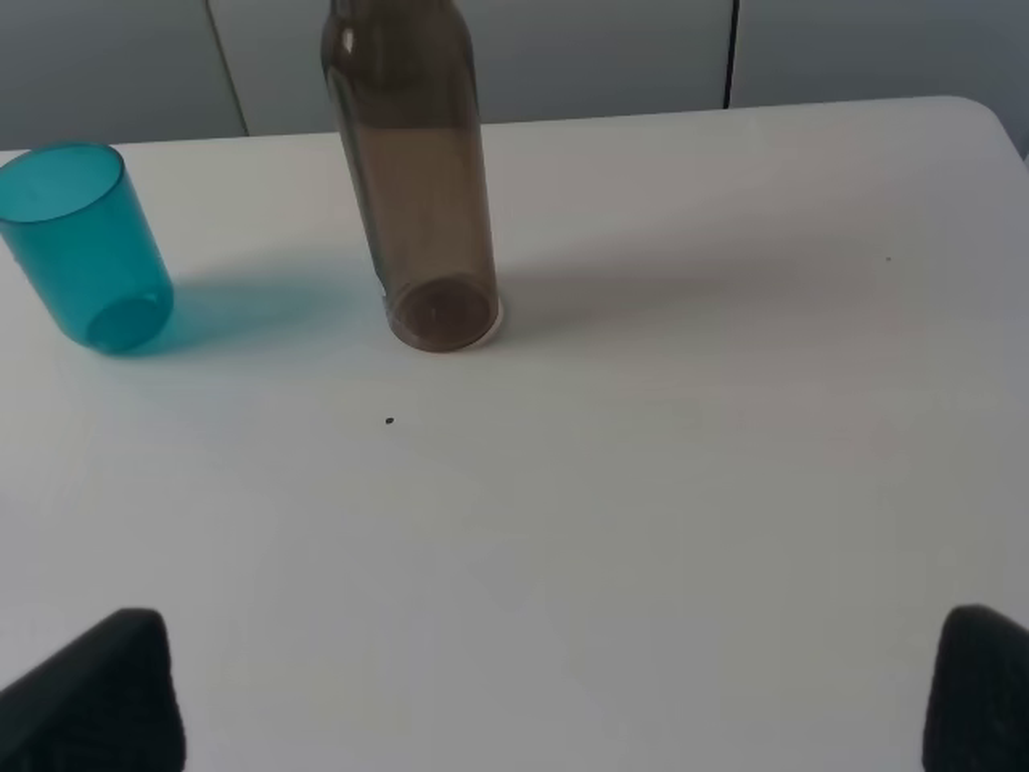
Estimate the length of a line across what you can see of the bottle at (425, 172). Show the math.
Physical span ≈ 6.1 cm
Endpoints: (352, 180), (483, 166)
Span in the image = sqrt((483 - 352)^2 + (180 - 166)^2) = 132 px
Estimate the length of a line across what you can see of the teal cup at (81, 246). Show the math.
Physical span ≈ 11.5 cm
Endpoints: (41, 148), (124, 353)
Span in the image = sqrt((124 - 41)^2 + (353 - 148)^2) = 221 px
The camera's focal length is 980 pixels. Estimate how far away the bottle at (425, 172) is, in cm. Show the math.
Depth = focal length * physical span / span in the image = 980 * 6.1 / 132 = 45.3 cm
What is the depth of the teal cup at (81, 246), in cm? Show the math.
Depth = focal length * physical span / span in the image = 980 * 11.5 / 221 = 51.0 cm
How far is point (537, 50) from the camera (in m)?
0.78
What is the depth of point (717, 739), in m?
0.37
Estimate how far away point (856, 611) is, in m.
0.40
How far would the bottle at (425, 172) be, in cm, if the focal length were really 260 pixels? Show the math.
Depth = focal length * physical span / span in the image = 260 * 6.1 / 132 = 12.0 cm
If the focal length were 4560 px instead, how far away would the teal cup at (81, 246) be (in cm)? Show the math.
Depth = focal length * physical span / span in the image = 4560 * 11.5 / 221 = 237.3 cm
